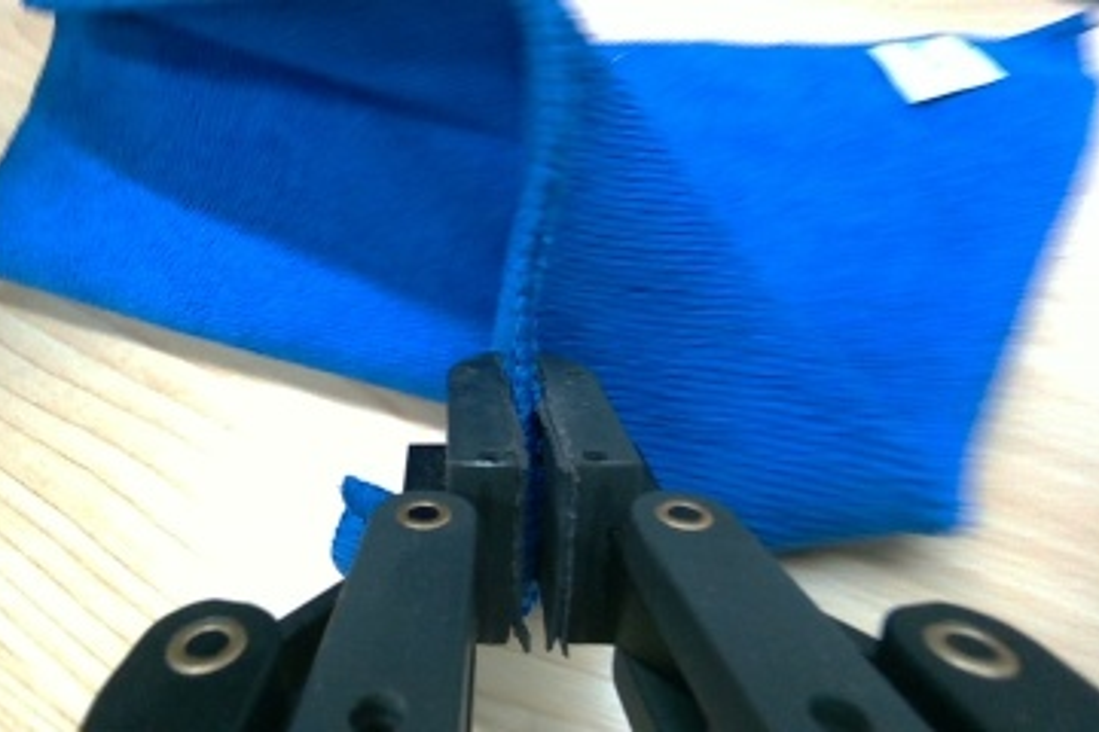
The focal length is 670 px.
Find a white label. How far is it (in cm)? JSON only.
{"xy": [935, 68], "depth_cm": 19.6}
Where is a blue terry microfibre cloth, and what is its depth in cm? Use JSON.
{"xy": [377, 187], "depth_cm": 16.3}
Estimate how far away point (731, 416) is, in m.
0.12
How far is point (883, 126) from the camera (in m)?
0.18
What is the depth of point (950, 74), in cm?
19.3
